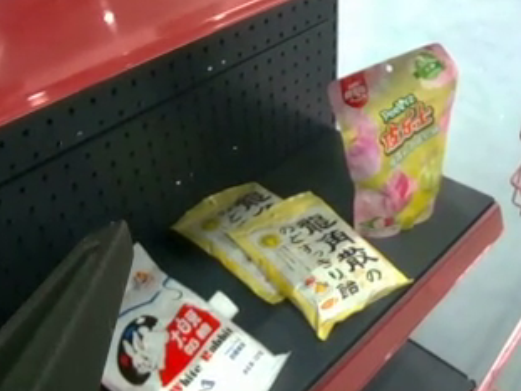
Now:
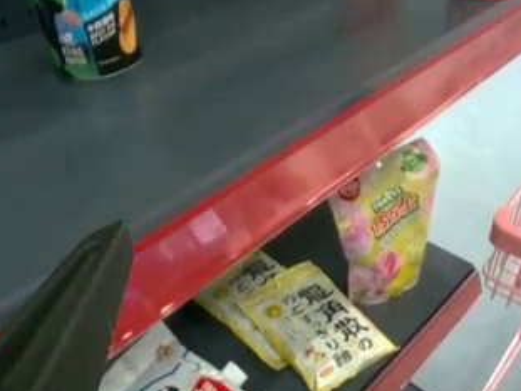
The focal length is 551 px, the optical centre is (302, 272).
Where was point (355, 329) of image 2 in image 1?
[363, 260]
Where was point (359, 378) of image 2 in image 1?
[367, 312]
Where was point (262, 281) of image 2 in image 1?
[256, 211]
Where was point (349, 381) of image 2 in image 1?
[355, 315]
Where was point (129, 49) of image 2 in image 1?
out of view
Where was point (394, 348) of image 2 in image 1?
[407, 280]
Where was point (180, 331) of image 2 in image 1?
[161, 260]
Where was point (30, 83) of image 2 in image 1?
out of view
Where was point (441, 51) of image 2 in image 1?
out of view
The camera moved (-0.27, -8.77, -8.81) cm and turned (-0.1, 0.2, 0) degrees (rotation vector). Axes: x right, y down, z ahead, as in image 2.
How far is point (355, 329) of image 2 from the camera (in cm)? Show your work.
Same point in image 1: (363, 260)
Lens distortion: small
Corrected for the turn = (363, 260) rotated by (0.1, -0.2, 0) degrees = (361, 259)
Shift in y = 259 - 329 = -70 px
Pixels from centre = 259 - 272 = -13 px
Depth = (focal length · move down - pixels from centre · move ahead) / shift = (551 · (-8.77) - (-13) · (-8.81)) / (-70) = (-4832.27 - 114.53) / (-70) = -4946.8 / (-70) = 70.7 cm
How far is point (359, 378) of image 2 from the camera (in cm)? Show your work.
Same point in image 1: (367, 312)
Lens distortion: small
Corrected for the turn = (367, 312) rotated by (0.1, -0.2, 0) degrees = (365, 311)
Shift in y = 311 - 378 = -67 px
Pixels from centre = 311 - 272 = 39 px
Depth = (focal length · move down - pixels from centre · move ahead) / shift = (551 · (-8.77) - 39 · (-8.81)) / (-67) = (-4832.27 - (-343.59)) / (-67) = -4488.68 / (-67) = 67.0 cm
